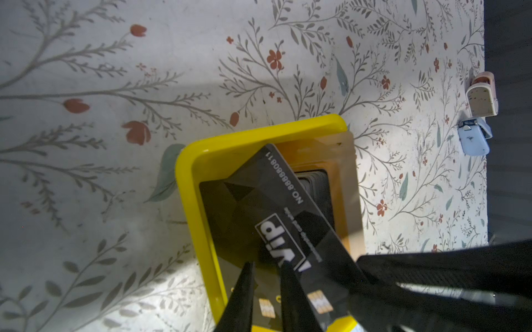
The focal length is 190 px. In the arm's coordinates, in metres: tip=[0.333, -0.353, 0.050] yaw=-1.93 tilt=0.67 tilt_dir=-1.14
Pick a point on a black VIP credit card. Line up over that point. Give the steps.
Black VIP credit card: at (270, 227)
Spot straight below the gripper: (261, 271)
Gap right in the picture ≈ 0.002 m
Gap up in the picture ≈ 0.022 m
Picture right, in the arm's axes = (cos(yaw), sin(yaw)) = (cos(-1.93), sin(-1.93)) = (-0.352, -0.936)
Picture up, in the arm's axes = (-sin(yaw), cos(yaw)) = (0.936, -0.352)
Move = gap right × picture right + gap up × picture up = 0.002 × (-0.352, -0.936) + 0.022 × (0.936, -0.352) = (0.020, -0.010) m
New position = tip + move = (0.333, -0.353) + (0.020, -0.010) = (0.353, -0.363) m
Length of the move = √(0.020² + (-0.010)²) = 0.022 m
Lined up before the move (within 0.02 m)? 0.022 ≥ 0.02, so no
